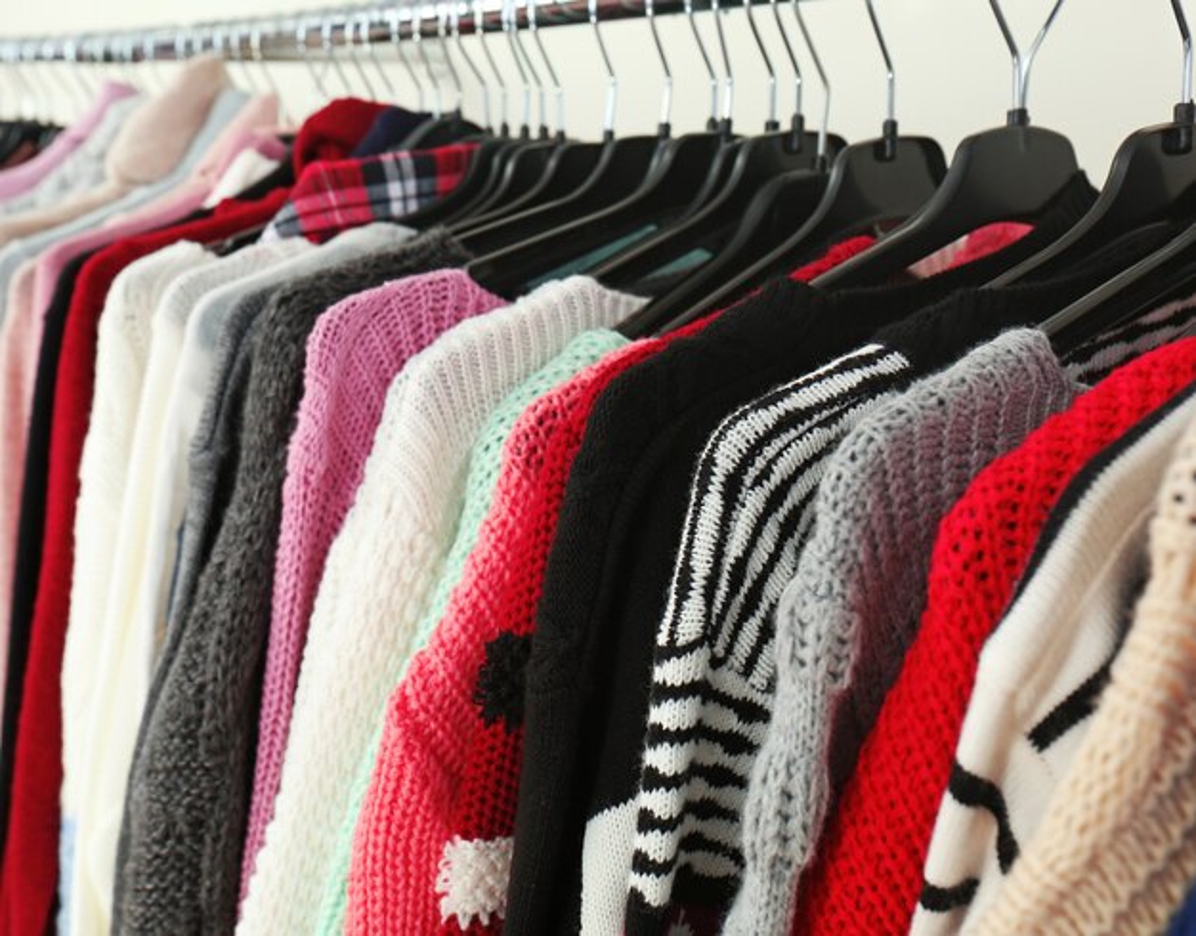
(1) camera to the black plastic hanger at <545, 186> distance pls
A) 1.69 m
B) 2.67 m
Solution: A
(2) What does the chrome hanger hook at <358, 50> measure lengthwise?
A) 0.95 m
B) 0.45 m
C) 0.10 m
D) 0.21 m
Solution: C
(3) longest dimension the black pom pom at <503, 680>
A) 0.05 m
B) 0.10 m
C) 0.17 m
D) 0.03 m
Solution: A
